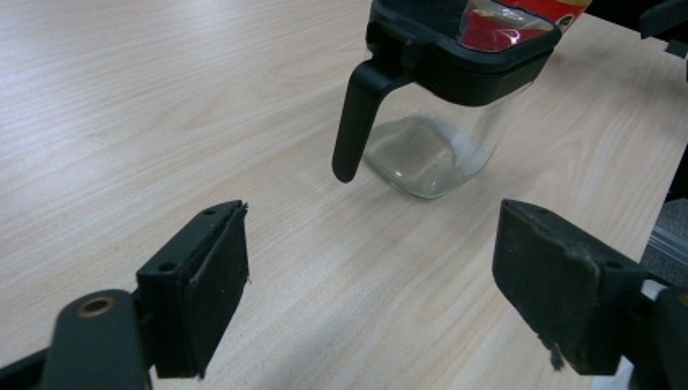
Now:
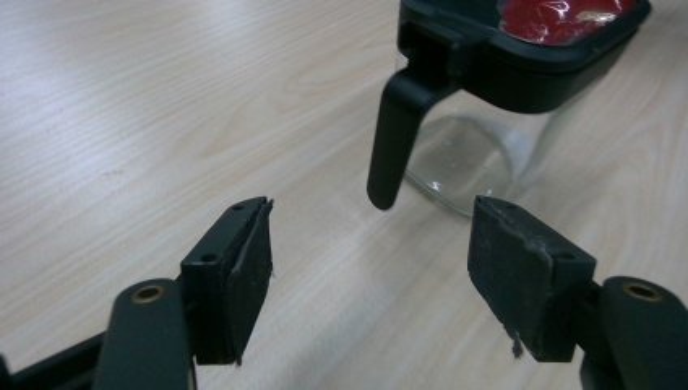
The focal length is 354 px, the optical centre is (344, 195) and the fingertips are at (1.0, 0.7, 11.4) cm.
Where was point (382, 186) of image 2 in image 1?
[344, 161]
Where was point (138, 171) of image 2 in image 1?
[122, 135]
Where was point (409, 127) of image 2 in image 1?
[369, 107]
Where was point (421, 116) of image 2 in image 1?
[380, 98]
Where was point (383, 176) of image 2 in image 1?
[346, 153]
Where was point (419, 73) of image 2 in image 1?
[380, 64]
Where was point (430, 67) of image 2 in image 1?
[389, 60]
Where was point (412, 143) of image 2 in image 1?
[372, 123]
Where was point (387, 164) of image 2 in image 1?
[349, 142]
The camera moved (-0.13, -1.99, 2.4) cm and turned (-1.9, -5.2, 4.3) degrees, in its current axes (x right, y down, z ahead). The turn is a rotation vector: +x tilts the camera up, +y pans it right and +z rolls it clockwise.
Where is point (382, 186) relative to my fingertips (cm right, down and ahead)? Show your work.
Same point in image 1: (344, 161)
Lens distortion: small
Corrected for the turn = (344, 161) rotated by (1.9, 5.2, -4.3) degrees = (373, 148)
Shift in y = 148 − 186 = -38 px
Pixels from centre = 148 − 195 = -47 px
Depth = (focal length × move down − pixels from centre × move ahead) / shift = (354 × (-1.99) − (-47) × 2.4) / (-38) = (-704.46 − (-112.8)) / (-38) = -591.66 / (-38) = 15.6 cm
Right of the camera = (x − centre x) × depth / focal length = (382 − 344) × 15.6 / 354 = 1.7 cm
Down from the camera = (y − centre y) × depth / focal length = (186 − 195) × 15.6 / 354 = -0.4 cm
Offset = (right, down, depth) − fingertips = (1.7, -0.4, 15.6) − (1.0, 0.7, 11.4) = (0.7, -1.1, 4.2) cm
Between the fingers? no
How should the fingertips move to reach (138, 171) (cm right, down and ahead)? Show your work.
Same point in image 1: (122, 135)
Lens distortion: small
Corrected for the turn = (122, 135) rotated by (1.9, 5.2, -4.3) degrees = (159, 141)
Shift in y = 141 − 171 = -30 px
Pixels from centre = 141 − 195 = -54 px
Depth = (focal length × move down − pixels from centre × move ahead) / shift = (354 × (-1.99) − (-54) × 2.4) / (-30) = (-704.46 − (-129.6)) / (-30) = -574.86 / (-30) = 19.2 cm
Right of the camera = (x − centre x) × depth / focal length = (138 − 344) × 19.2 / 354 = -11.2 cm
Down from the camera = (y − centre y) × depth / focal length = (171 − 195) × 19.2 / 354 = -1.3 cm
Offset = (right, down, depth) − fingertips = (-11.2, -1.3, 19.2) − (1.0, 0.7, 11.4) = (-12.2, -2.0, 7.8) cm
Between the fingers? no
